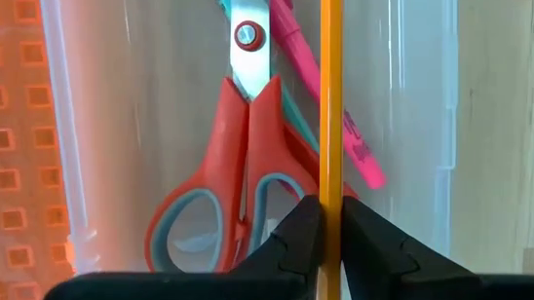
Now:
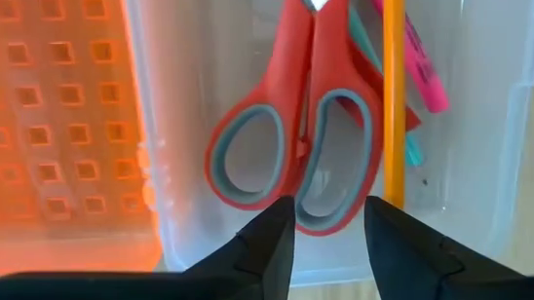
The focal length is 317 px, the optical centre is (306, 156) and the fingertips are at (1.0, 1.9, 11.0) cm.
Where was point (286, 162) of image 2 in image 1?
[225, 243]
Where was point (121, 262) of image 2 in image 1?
out of view
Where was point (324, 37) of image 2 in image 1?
[258, 126]
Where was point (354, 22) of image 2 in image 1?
[291, 110]
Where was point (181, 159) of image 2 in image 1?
[115, 247]
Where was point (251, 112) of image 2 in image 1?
[190, 196]
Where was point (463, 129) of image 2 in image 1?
[400, 203]
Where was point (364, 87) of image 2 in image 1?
[299, 170]
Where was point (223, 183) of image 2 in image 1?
[165, 268]
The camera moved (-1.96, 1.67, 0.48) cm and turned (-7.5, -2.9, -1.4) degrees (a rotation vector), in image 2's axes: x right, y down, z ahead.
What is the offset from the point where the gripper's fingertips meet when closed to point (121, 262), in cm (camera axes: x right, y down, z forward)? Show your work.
Match in image 1: out of view, so can't triangulate
Depth ≈ 15.1 cm
Right of the camera = (x − centre x) × depth ÷ focal length = (121 − 306) × 15.1 ÷ 317 = -8.8 cm
Down from the camera = (y − centre y) × depth ÷ focal length = (262 − 156) × 15.1 ÷ 317 = 5.0 cm
From the fingertips = (right, down, depth) − fingertips = (-8.8, 5.0, 15.1) − (1.0, 1.9, 11.0) = (-9.8, 3.1, 4.1) cm
Between the fingers? no
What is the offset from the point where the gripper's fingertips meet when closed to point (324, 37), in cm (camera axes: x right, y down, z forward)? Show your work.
Match in image 1: (258, 126)
Lens distortion: small
With the camera's turn undone = (258, 126) rotated by (7.5, 2.9, 1.4) degrees = (275, 83)
Parallax in x = 275 − 324 = -49 px
Pixels from centre = 275 − 306 = -31 px
Depth = (focal length × move right − pixels from centre × move ahead) ÷ parallax = (317 × (-1.96) − (-31) × 0.48) ÷ (-49) = (-621.32 − (-14.88)) ÷ (-49) = -606.44 ÷ (-49) = 12.4 cm
Right of the camera = (x − centre x) × depth ÷ focal length = (324 − 306) × 12.4 ÷ 317 = 0.7 cm
Down from the camera = (y − centre y) × depth ÷ focal length = (37 − 156) × 12.4 ÷ 317 = -4.7 cm
From the fingertips = (right, down, depth) − fingertips = (0.7, -4.7, 12.4) − (1.0, 1.9, 11.0) = (-0.3, -6.6, 1.4) cm
Between the fingers? no
